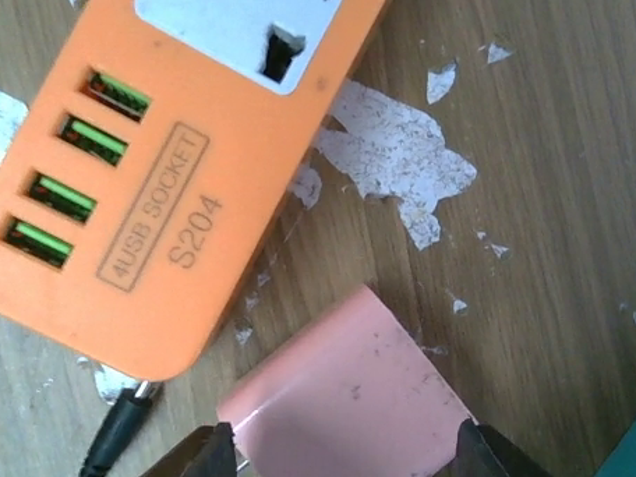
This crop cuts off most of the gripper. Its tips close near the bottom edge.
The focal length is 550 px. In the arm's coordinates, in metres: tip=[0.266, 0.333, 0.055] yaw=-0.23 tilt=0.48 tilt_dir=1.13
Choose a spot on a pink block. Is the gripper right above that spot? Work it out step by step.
Pink block: pixel (346, 419)
Going straight down, the gripper lands at: (337, 428)
Offset right in the image: about 0.002 m
Offset up in the image: about 0.001 m
Image right, in the arm's axes = (cos(yaw), sin(yaw)) = (cos(-0.23), sin(-0.23)) = (0.974, -0.228)
Image up, in the arm's axes = (-sin(yaw), cos(yaw)) = (0.228, 0.974)
Move = offset right * image right + offset up * image up = 0.002 * (0.974, -0.228) + 0.001 * (0.228, 0.974) = (0.002, 0.001) m
New position = tip + move = (0.266, 0.333) + (0.002, 0.001) = (0.268, 0.334) m
Length of the move = sqrt(0.002^2 + 0.001^2) = 0.002 m
Lined up (within 0.02 m)? 0.002 < 0.02, so yes
